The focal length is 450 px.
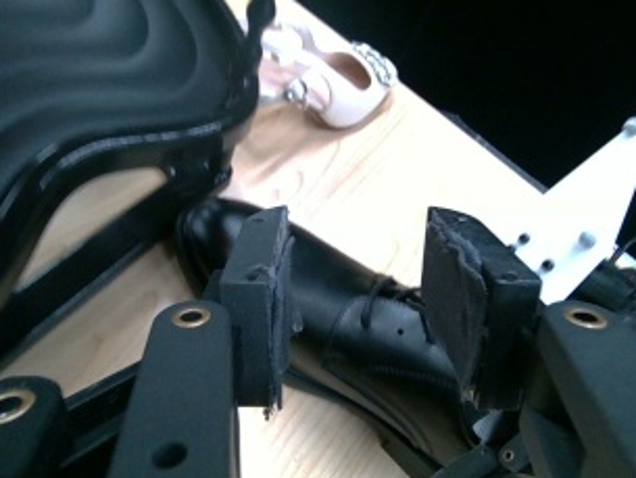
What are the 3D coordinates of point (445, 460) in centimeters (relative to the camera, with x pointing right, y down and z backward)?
(6.9, 11.9, -24.4)

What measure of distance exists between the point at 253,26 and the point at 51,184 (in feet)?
0.475

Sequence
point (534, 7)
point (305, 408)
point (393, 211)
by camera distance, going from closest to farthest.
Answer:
1. point (305, 408)
2. point (393, 211)
3. point (534, 7)

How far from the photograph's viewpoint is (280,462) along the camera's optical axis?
0.267 metres

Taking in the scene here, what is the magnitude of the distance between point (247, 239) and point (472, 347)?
0.048m

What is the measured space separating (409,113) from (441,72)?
0.951m

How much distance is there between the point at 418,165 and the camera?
0.462 m

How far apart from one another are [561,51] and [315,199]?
103.9 cm

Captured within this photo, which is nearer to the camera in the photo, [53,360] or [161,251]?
[53,360]

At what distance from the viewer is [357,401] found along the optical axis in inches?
10.54

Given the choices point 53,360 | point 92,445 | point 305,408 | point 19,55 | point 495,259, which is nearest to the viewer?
point 92,445

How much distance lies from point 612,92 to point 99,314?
4.125 feet

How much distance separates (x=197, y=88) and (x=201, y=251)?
0.098m

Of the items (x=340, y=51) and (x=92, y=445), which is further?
(x=340, y=51)

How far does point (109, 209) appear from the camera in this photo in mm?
316

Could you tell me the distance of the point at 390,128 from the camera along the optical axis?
481 millimetres

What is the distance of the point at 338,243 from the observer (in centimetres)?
37.1

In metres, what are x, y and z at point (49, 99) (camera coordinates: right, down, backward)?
(-0.127, -0.066, -0.210)

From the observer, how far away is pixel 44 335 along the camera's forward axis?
0.257 m

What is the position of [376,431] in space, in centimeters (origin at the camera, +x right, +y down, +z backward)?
(3.8, 12.4, -29.2)

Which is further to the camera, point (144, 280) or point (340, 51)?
point (340, 51)

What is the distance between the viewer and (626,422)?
0.052 m

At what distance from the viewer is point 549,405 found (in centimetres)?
7.1
